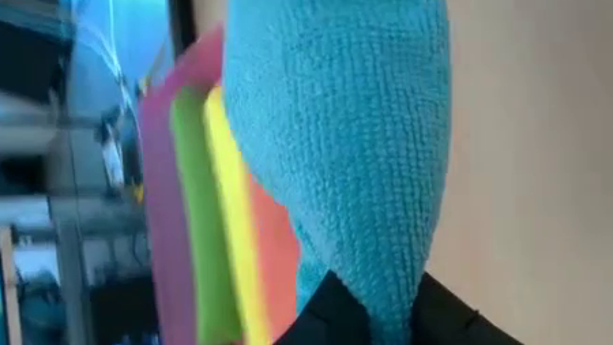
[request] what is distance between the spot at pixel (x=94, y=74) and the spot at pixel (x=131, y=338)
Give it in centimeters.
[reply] 218 centimeters.
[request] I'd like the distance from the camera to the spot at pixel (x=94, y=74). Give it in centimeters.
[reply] 374 centimeters.
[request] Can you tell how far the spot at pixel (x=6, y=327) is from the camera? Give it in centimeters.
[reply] 273 centimeters.
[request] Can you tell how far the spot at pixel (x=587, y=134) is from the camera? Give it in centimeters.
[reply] 18 centimeters.
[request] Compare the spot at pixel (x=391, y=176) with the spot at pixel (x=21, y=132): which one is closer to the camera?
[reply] The spot at pixel (x=391, y=176).
